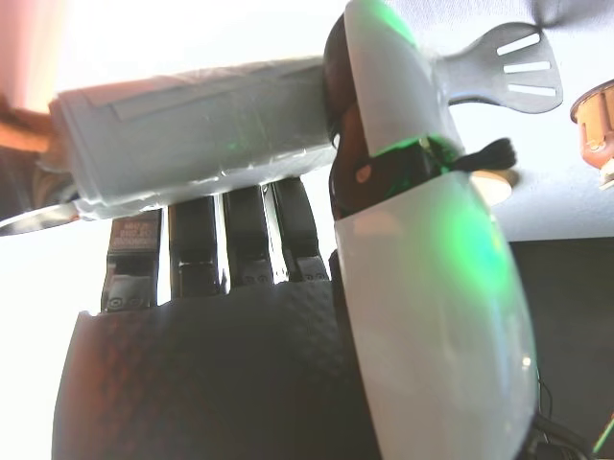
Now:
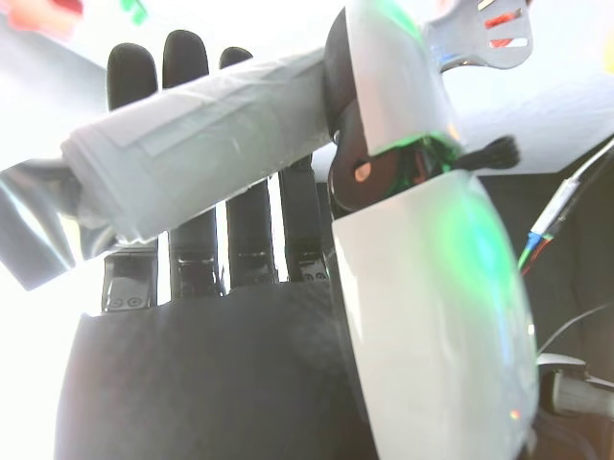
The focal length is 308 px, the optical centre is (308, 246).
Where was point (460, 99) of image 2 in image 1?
[568, 193]
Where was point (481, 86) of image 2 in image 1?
[594, 184]
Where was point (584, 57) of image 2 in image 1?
out of view
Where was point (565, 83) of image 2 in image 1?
out of view
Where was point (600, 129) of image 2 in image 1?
out of view
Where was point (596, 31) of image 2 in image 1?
out of view
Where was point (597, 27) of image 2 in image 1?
out of view
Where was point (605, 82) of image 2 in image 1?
out of view
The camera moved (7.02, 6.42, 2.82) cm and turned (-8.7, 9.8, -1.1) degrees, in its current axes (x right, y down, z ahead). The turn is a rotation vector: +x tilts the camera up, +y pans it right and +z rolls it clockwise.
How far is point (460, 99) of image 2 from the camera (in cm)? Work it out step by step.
Match in image 1: (568, 193)
Lens distortion: too large to triangulate
Depth by eye ≈ 36.8 cm
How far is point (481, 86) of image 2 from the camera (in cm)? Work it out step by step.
Match in image 1: (594, 184)
Lens distortion: too large to triangulate
Depth by eye ≈ 33.6 cm
